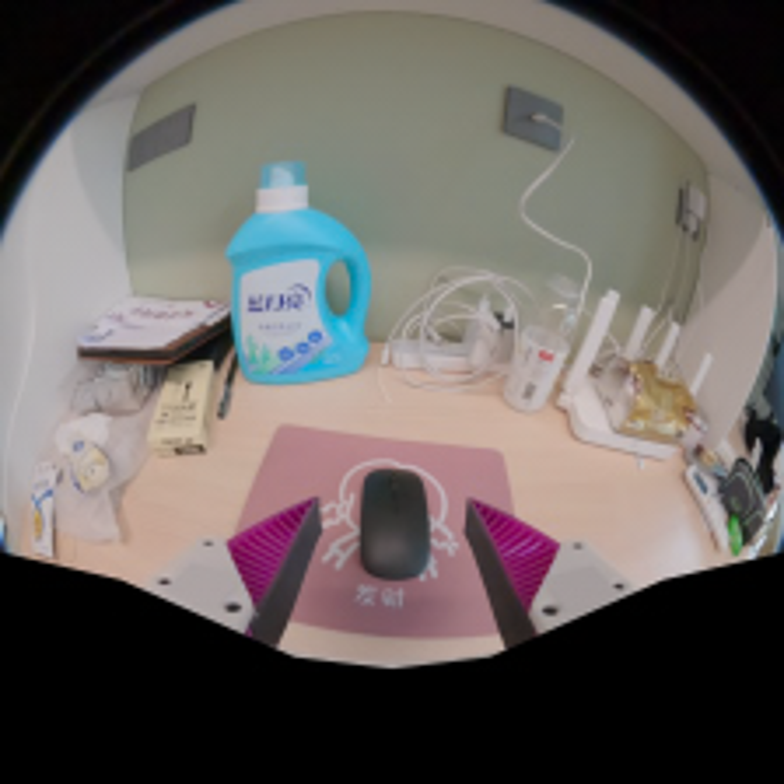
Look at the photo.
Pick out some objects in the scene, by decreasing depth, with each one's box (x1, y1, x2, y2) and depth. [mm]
- white power strip: [388, 326, 514, 374]; 404 mm
- white wifi router: [556, 290, 710, 458]; 380 mm
- white tube: [623, 308, 654, 360]; 359 mm
- blue detergent bottle: [228, 161, 371, 385]; 348 mm
- white tube: [564, 290, 620, 396]; 304 mm
- beige small box: [147, 360, 214, 455]; 278 mm
- black computer mouse: [360, 469, 430, 581]; 244 mm
- pink mouse pad: [238, 427, 511, 637]; 207 mm

